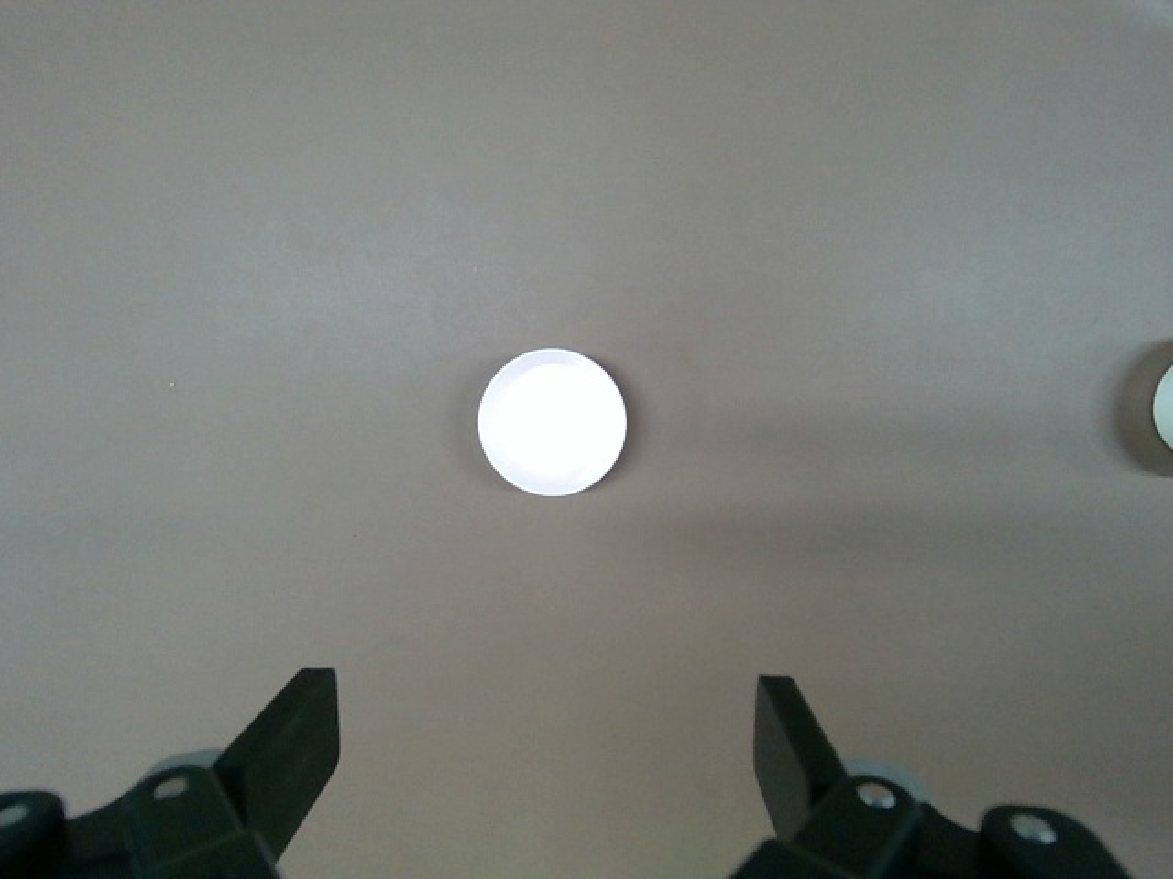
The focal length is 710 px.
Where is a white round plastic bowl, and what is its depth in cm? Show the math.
Pixel: (552, 422)
Edges: (552, 348), (552, 495)
Size in the image = 495 − 348 = 147 px
Actual size ≈ 12.3 cm
Distance from the camera = focal length × actual size / size in the image = 710 × 12.3 / 147 = 59.4 cm
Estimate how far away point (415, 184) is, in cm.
59.2
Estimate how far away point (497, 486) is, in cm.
62.0
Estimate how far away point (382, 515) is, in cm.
62.5
